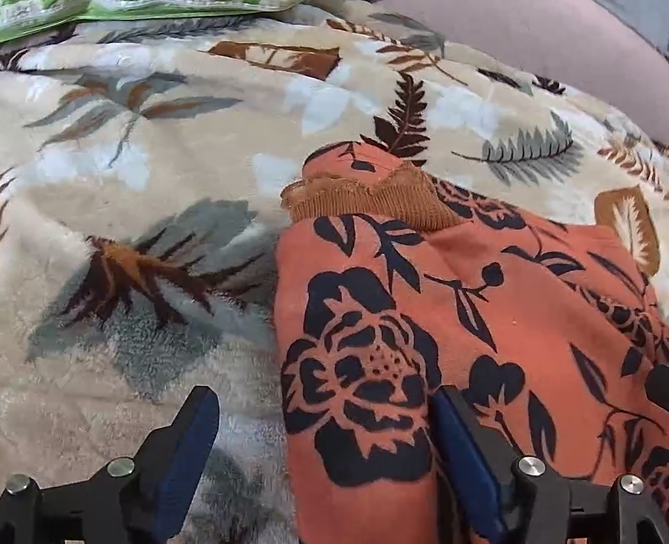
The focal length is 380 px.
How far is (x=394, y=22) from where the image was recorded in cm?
40.4

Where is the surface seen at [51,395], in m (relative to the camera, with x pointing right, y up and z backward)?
(-0.117, -0.049, -0.117)

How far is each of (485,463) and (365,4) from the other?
19.67 inches

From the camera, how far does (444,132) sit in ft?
0.985

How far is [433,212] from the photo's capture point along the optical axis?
0.164m

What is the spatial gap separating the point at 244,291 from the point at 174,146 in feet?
0.388

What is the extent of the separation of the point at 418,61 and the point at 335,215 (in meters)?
0.331

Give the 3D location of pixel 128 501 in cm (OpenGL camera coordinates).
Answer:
(-4.4, -4.9, -6.1)

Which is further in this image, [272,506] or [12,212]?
[12,212]

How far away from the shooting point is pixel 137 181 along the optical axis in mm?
194

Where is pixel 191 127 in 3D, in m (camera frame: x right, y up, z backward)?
(-0.098, 0.102, -0.235)

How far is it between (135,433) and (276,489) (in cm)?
5.9

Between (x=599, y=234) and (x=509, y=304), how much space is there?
5.27 inches

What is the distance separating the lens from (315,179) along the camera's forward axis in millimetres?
166

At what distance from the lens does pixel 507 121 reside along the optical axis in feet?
1.126

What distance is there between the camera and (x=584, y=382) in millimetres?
132

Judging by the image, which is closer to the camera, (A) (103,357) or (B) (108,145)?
(A) (103,357)

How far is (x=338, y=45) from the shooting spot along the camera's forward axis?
368 mm

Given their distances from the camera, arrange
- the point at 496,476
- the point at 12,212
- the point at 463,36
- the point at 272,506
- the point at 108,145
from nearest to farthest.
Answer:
1. the point at 496,476
2. the point at 272,506
3. the point at 12,212
4. the point at 108,145
5. the point at 463,36

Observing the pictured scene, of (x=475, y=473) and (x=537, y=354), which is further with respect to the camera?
(x=537, y=354)

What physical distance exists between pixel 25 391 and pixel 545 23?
67.2cm

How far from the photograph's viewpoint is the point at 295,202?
15.9 centimetres

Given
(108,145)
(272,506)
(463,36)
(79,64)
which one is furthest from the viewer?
(463,36)
